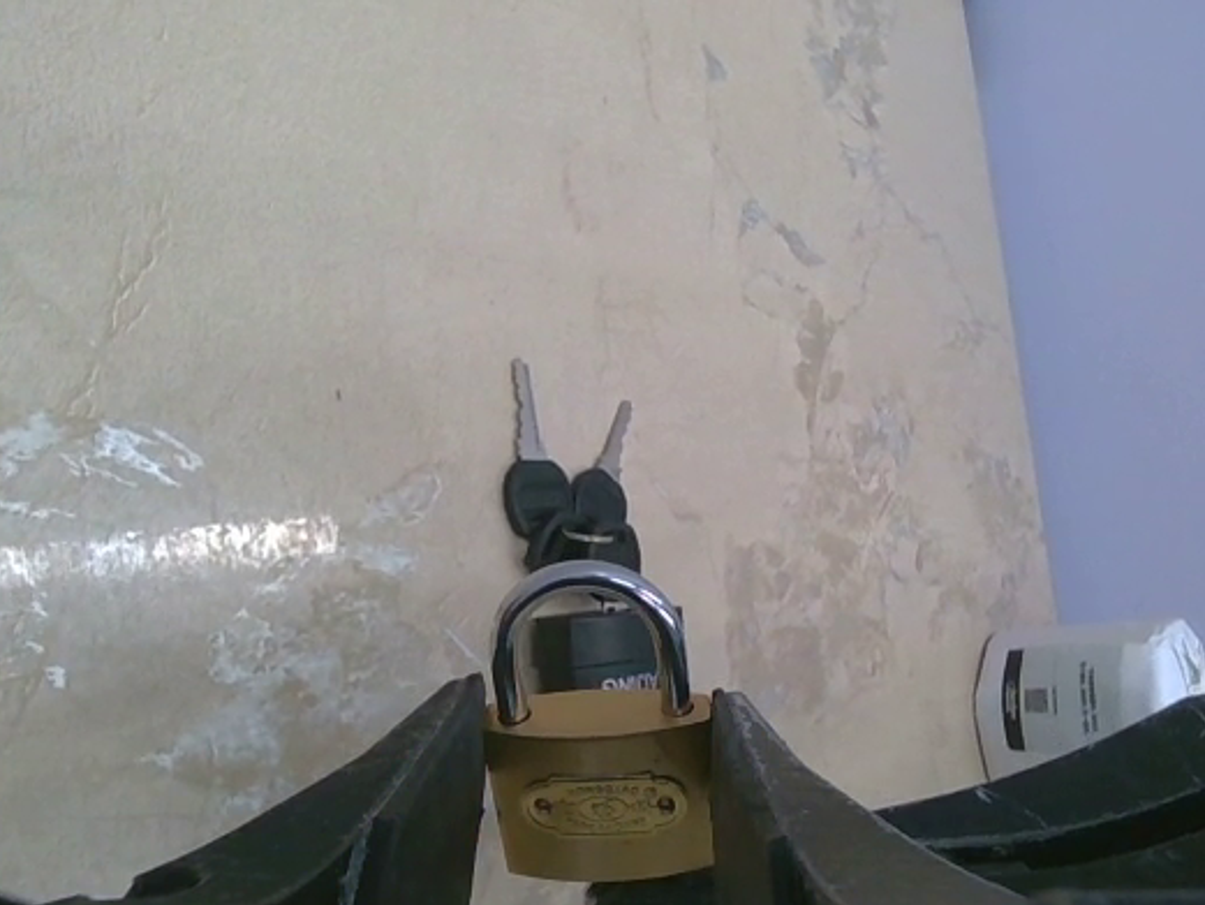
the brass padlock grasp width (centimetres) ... 3
